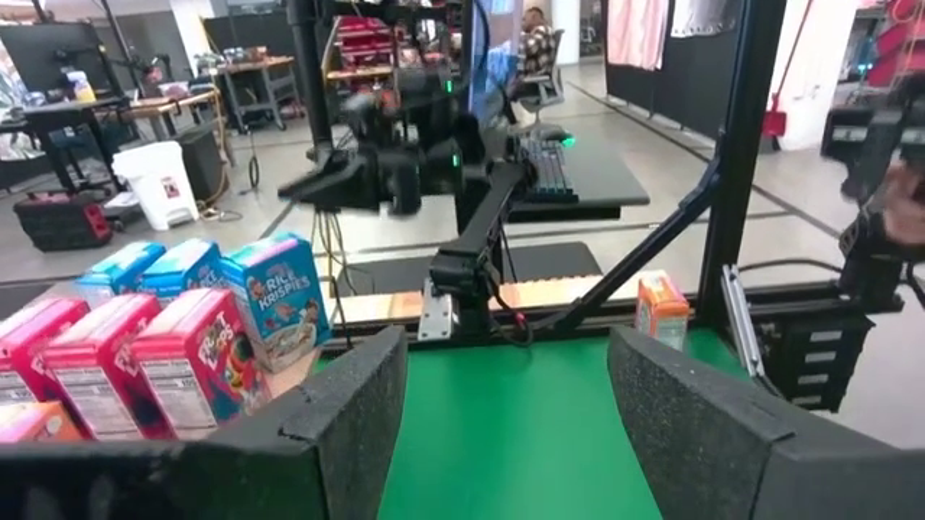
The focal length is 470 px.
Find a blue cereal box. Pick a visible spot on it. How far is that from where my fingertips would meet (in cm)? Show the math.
Where the fingertips would meet: pixel (510, 346), depth ≈ 11.0 cm
Blue cereal box: pixel (268, 269), depth ≈ 43.3 cm
Forward = object depth − fingertip depth = 43.3 − 11.0 = 32.3 cm
Right of the fingertips ≈ -19.4 cm
Down from the fingertips ≈ -1.4 cm
Straight-line distance = √(forward² + right² + down²) = √(32.3² + (-19.4)² + (-1.4)²) = 37.7 cm
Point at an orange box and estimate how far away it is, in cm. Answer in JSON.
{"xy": [33, 421], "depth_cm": 25.9}
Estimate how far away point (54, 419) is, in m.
0.269
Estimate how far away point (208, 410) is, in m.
0.345
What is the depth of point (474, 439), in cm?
55.5
